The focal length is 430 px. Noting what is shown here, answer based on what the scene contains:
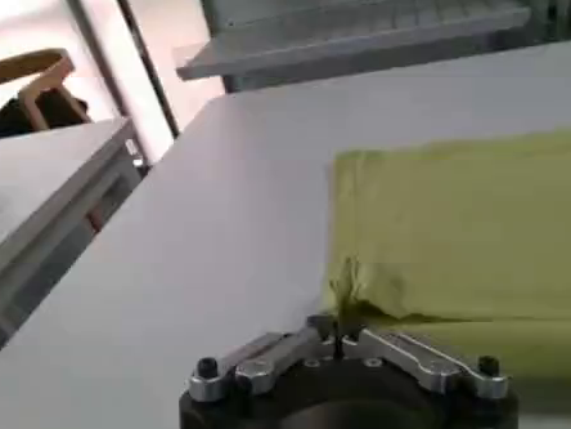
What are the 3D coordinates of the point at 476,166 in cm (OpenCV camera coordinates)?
(17.0, -4.2, 36.8)

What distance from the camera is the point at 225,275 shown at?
0.341m

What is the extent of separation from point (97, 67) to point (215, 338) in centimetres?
192.6

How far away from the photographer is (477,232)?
304 millimetres

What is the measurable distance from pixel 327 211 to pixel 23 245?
13.89 inches

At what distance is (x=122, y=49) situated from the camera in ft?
6.064

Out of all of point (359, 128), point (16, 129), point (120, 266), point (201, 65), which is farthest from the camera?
point (16, 129)

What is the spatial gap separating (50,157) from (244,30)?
0.892 m

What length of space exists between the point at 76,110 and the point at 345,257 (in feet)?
5.751

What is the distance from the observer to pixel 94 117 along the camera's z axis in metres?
2.080

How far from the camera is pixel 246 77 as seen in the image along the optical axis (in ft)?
4.894

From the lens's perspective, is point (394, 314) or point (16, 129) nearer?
point (394, 314)

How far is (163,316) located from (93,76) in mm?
1932

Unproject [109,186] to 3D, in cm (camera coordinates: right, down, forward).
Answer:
(-27.6, -4.4, 68.4)

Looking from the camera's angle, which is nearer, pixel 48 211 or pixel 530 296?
pixel 530 296

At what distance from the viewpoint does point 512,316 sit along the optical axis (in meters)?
0.241

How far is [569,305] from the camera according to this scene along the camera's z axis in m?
0.232

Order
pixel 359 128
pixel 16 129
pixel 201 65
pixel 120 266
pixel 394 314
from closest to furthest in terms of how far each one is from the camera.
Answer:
pixel 394 314
pixel 120 266
pixel 359 128
pixel 201 65
pixel 16 129

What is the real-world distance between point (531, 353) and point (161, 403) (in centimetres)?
21.0

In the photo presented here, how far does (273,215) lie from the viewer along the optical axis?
39.1cm

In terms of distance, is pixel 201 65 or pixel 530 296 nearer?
pixel 530 296

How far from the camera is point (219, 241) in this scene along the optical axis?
380 mm

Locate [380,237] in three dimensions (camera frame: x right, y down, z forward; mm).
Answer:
(73, 18, 324)
